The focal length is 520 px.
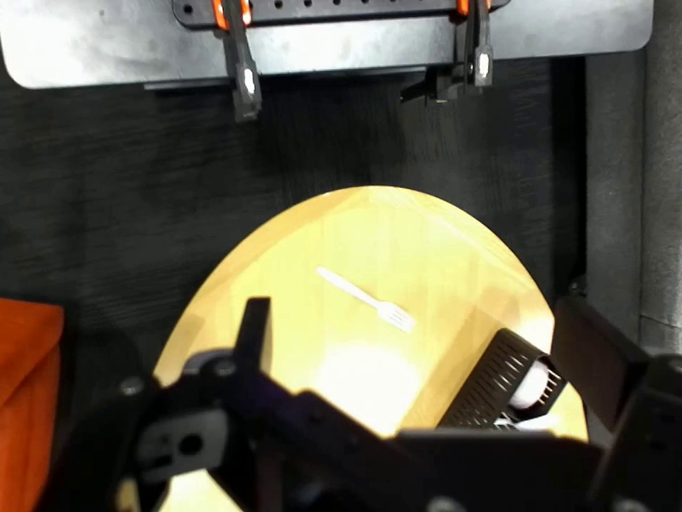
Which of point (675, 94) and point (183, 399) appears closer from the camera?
point (183, 399)

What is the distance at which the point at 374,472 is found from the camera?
0.077 metres

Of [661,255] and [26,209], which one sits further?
[26,209]

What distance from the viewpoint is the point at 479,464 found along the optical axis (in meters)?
0.090

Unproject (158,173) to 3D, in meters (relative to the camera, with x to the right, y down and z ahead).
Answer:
(-0.406, -0.183, 1.142)

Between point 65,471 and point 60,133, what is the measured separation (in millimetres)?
1190

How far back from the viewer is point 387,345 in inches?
29.72

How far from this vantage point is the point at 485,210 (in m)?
1.309

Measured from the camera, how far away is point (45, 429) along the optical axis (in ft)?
3.283

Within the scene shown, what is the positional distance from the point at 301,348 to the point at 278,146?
0.595 meters

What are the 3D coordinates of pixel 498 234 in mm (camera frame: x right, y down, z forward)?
(392, -54, 1328)

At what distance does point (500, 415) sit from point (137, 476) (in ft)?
2.148

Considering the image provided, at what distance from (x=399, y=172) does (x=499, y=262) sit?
1.753ft

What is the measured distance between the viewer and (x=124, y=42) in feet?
1.375

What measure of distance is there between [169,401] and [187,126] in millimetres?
1115

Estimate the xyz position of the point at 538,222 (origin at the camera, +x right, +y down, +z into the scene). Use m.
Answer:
(0.498, -0.084, 1.348)

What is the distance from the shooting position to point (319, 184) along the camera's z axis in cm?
121.4

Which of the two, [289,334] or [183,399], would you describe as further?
[289,334]

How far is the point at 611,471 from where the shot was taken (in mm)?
78

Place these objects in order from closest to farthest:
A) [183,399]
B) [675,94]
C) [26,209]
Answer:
[183,399], [675,94], [26,209]

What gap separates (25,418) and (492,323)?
785 millimetres

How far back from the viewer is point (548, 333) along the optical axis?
80.3 centimetres

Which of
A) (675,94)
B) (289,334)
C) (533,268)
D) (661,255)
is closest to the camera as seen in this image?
(289,334)
